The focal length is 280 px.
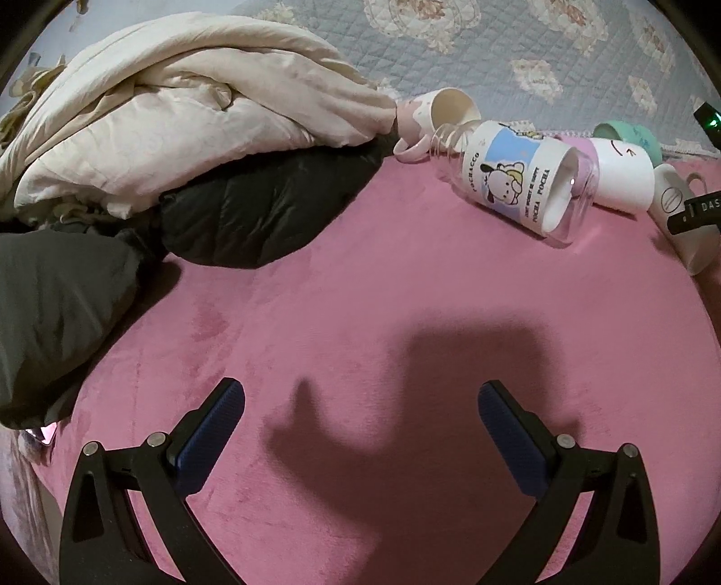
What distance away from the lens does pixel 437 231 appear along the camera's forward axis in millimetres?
212

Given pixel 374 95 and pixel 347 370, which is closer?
pixel 347 370

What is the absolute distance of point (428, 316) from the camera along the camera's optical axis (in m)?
0.17

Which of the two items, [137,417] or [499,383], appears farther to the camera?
[137,417]

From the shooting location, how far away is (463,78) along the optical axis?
1.025 ft

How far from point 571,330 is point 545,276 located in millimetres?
45

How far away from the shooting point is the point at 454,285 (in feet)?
0.58

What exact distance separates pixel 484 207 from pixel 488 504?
0.22m

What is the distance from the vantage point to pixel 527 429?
69 millimetres

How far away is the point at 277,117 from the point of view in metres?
0.21

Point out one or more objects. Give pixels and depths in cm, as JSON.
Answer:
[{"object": "cartoon label", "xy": [522, 180], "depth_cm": 15.2}]

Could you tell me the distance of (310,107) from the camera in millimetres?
215

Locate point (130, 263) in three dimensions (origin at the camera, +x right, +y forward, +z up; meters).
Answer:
(-0.219, 0.197, 0.036)

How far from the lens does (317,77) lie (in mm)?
207

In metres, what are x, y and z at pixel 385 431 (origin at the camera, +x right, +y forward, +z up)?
(0.014, 0.130, -0.067)

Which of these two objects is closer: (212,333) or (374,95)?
(212,333)

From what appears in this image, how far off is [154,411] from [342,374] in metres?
0.16

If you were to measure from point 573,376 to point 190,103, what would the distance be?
33.6 centimetres
